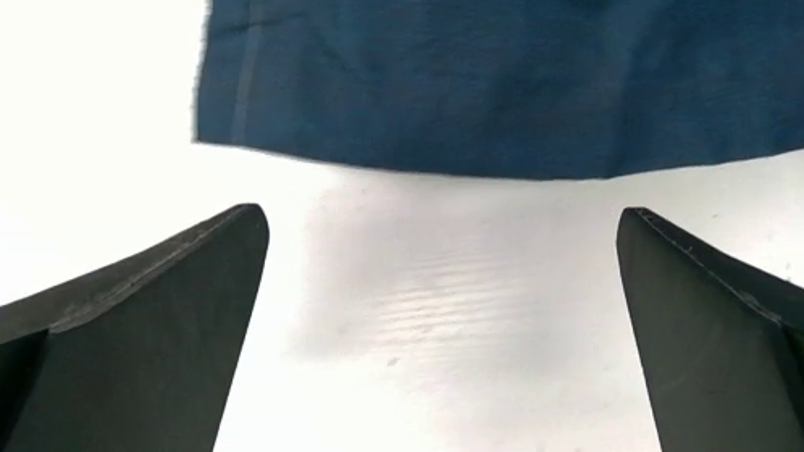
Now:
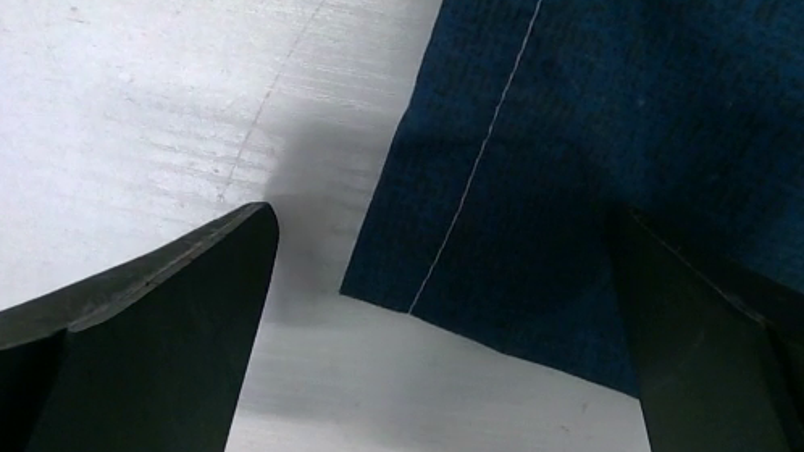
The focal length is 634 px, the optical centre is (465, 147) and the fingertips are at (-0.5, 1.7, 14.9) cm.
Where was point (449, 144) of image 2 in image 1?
[232, 30]
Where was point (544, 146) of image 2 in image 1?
[288, 20]
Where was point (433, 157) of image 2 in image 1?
[224, 40]
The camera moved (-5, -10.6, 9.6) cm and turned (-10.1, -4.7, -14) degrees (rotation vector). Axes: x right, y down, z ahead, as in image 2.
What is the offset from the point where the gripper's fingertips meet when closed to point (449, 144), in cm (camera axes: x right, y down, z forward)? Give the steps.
In image 1: (232, 30)
Lens distortion: small
Without the rotation = (232, 30) rotated by (10.1, 4.7, 14) degrees = (327, -135)
Parallax in y = -135 - 144 = -279 px
Pixels from centre = -135 - 147 = -282 px
Depth = (focal length * move down - pixels from centre * move ahead) / parallax = (634 * (-10.6) - (-282) * 9.6) / (-279) = (-6720.4 - (-2707.2)) / (-279) = -4013.2 / (-279) = 14.4 cm
Right of the camera = (x - centre x) * depth / focal length = (449 - 465) * 14.4 / 634 = -0.4 cm
Down from the camera = (y - centre y) * depth / focal length = (144 - 147) * 14.4 / 634 = -0.1 cm
From the fingertips = (right, down, depth) - fingertips = (-0.4, -0.1, 14.4) - (-0.5, 1.7, 14.9) = (0.1, -1.8, -0.5) cm
If I closed now, would that point be between the fingertips? maybe
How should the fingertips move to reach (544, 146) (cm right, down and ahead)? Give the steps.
In image 1: (288, 20)
Lens distortion: small
Without the rotation = (288, 20) rotated by (10.1, 4.7, 14) degrees = (385, -133)
Parallax in y = -133 - 146 = -279 px
Pixels from centre = -133 - 147 = -280 px
Depth = (focal length * move down - pixels from centre * move ahead) / parallax = (634 * (-10.6) - (-280) * 9.6) / (-279) = (-6720.4 - (-2688)) / (-279) = -4032.4 / (-279) = 14.5 cm
Right of the camera = (x - centre x) * depth / focal length = (544 - 465) * 14.5 / 634 = 1.8 cm
Down from the camera = (y - centre y) * depth / focal length = (146 - 147) * 14.5 / 634 = 0.0 cm
From the fingertips = (right, down, depth) - fingertips = (1.8, 0.0, 14.5) - (-0.5, 1.7, 14.9) = (2.3, -1.7, -0.4) cm
If I closed now, would that point be between the fingertips? maybe
